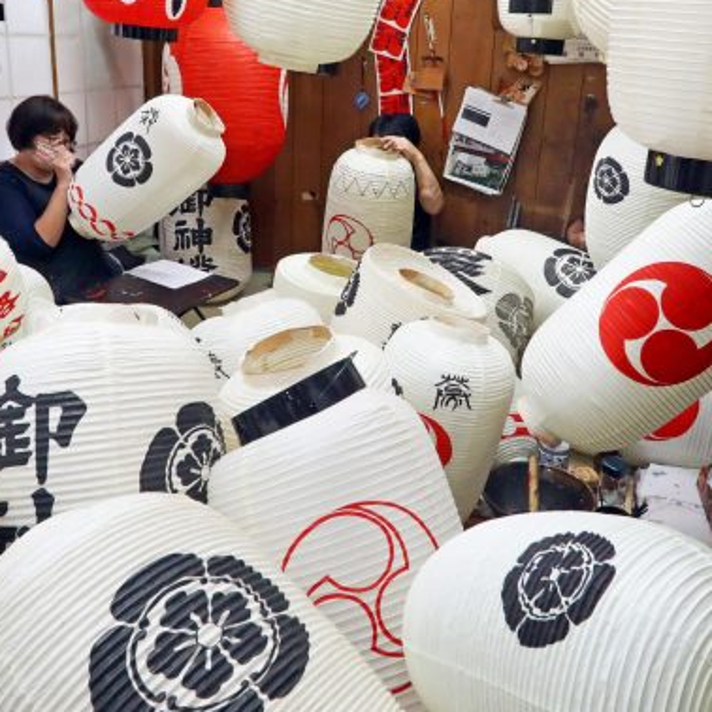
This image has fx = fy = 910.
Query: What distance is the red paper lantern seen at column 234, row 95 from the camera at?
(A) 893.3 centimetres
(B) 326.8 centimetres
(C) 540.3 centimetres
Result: B
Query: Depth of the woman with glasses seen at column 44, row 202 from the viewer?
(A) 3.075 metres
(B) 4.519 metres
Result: A
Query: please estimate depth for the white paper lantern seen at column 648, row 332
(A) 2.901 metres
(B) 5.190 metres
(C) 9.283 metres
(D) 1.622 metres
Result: D
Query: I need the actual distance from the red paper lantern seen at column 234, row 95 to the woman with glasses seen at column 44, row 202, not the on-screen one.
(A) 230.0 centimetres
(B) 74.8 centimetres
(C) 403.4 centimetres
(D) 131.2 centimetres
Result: B
